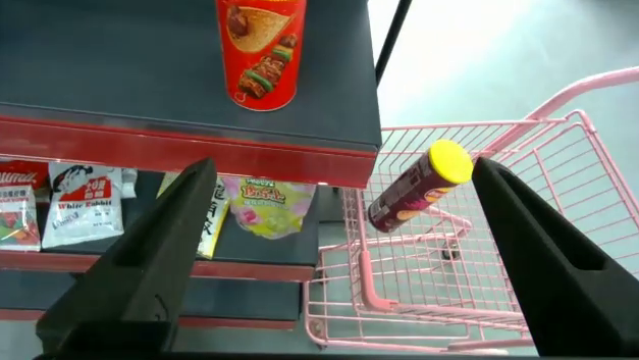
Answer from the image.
The dark yellow-lidded can near (418, 188) is less than 0.8 m from camera, true? Write 1 for yes and 0 for no.
=> 1
What is the direct line distance between the spot at pixel (407, 74) and the dark yellow-lidded can near (418, 188) in meters?
=> 1.55 m
What distance is there between the spot at pixel (405, 65) and the spot at pixel (20, 57) in meters?
=> 1.87 m
